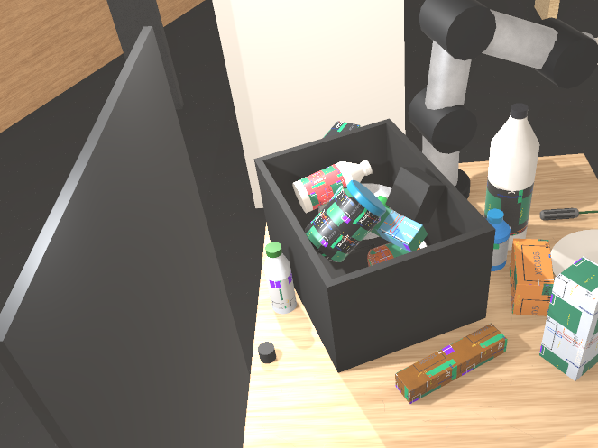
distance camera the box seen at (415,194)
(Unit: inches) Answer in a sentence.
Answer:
The box seen at (415,194) sits about 45.6 inches away.
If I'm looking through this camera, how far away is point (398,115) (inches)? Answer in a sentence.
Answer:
That's 107.6 inches.
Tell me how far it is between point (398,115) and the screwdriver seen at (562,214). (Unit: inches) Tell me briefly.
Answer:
Straight line: 56.5 inches.
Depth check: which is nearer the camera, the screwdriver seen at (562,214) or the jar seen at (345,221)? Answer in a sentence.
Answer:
The jar is the nearer one.
